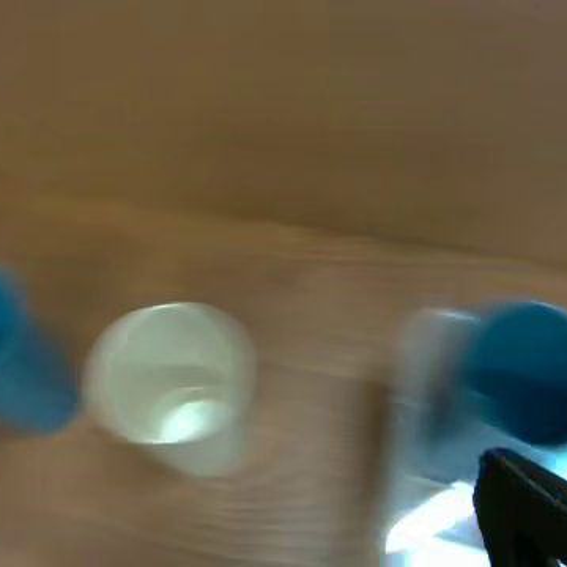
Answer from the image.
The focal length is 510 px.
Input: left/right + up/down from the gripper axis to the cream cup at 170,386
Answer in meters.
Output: left 0.050 meters and down 0.199 meters
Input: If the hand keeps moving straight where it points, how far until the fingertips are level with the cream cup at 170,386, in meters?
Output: 0.284 meters
